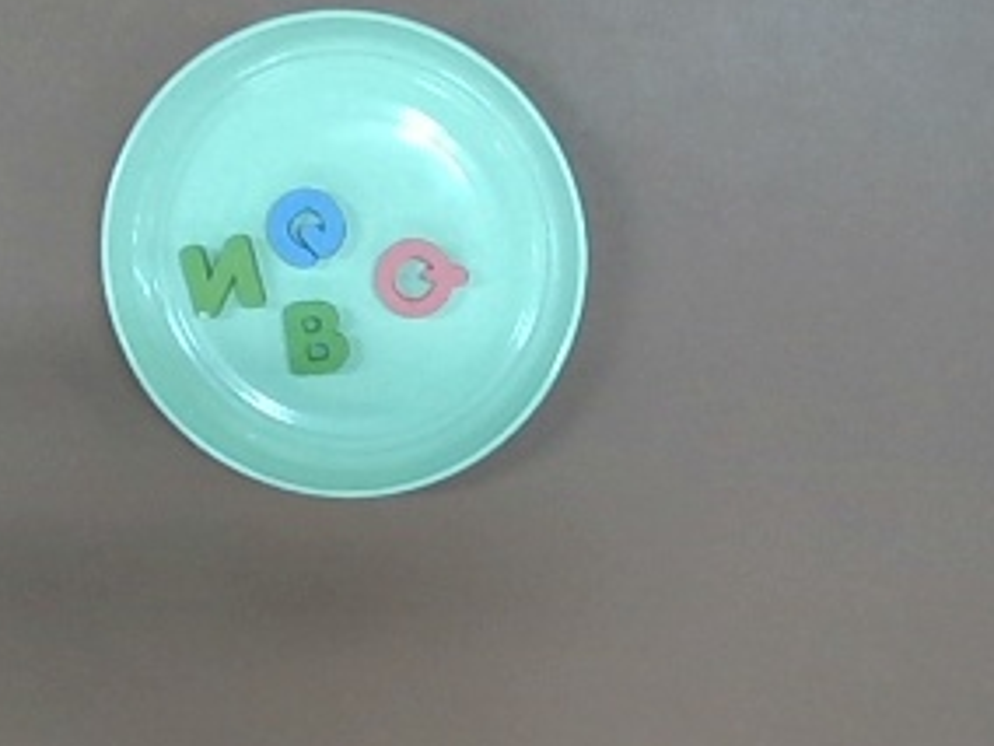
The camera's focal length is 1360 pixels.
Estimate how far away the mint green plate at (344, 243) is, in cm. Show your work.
Real size ≈ 19.8 cm
Edges: (344, 12), (344, 495)
Size in pixels = 495 − 12 = 483 px
Distance from the camera = focal length × real size / size in pixels = 1360 × 19.8 / 483 = 55.8 cm
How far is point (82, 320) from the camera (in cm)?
58.5
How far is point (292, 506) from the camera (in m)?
0.600
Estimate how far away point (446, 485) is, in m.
0.597
